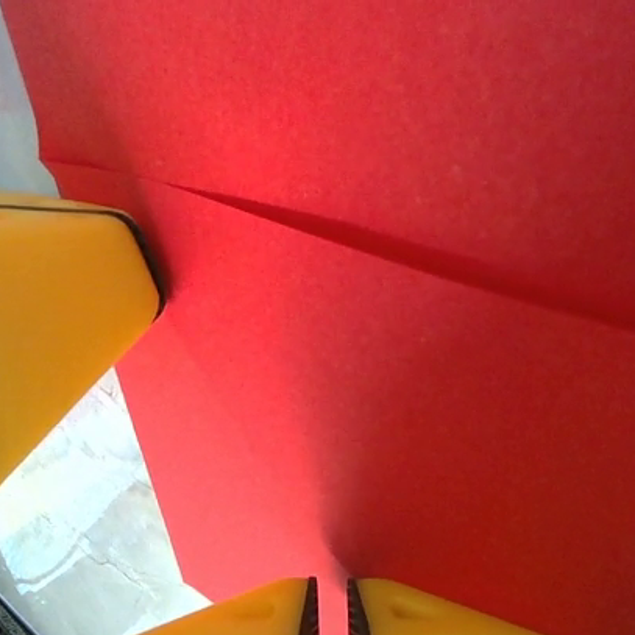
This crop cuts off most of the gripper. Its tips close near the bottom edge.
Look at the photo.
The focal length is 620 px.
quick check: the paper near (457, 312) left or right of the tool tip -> right
